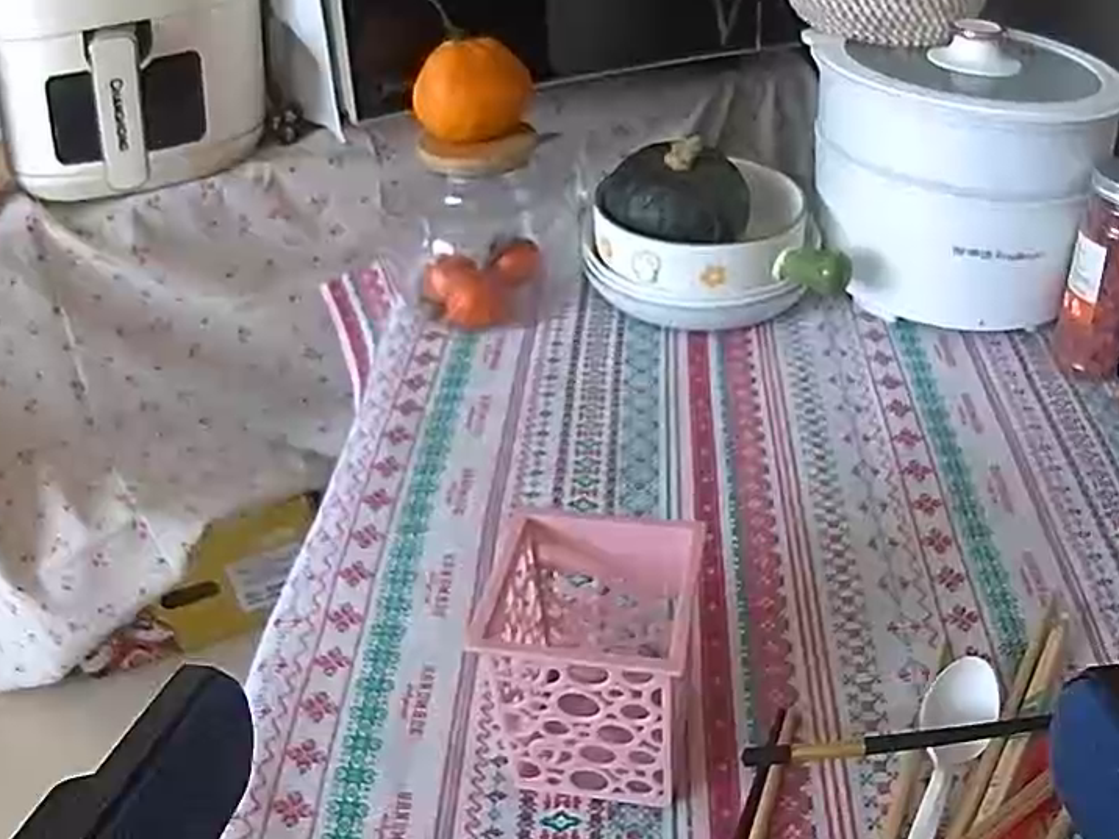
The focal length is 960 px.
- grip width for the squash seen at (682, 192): 104 mm
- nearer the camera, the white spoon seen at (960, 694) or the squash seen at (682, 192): the white spoon
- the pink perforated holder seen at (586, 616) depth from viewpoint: 409 mm
